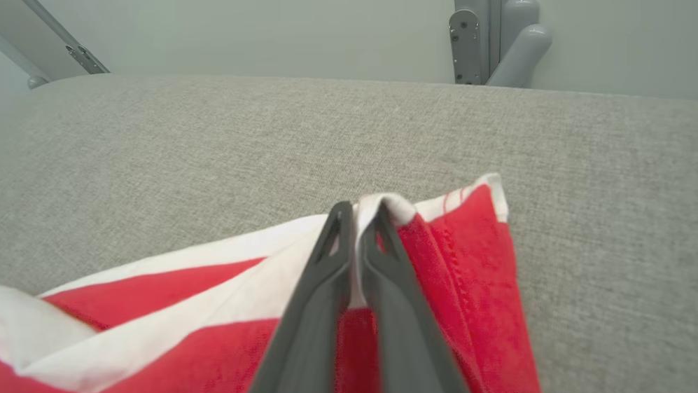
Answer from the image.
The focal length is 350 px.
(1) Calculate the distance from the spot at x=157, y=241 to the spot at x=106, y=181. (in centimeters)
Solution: Roughly 8.5 cm
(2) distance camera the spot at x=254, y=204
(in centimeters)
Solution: Roughly 16.0 cm
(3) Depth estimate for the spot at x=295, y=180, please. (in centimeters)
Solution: Roughly 16.2 cm
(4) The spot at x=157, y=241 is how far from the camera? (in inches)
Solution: Roughly 6.5 in
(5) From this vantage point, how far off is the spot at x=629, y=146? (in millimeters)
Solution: Roughly 127 mm
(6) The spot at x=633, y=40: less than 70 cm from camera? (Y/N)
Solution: Y
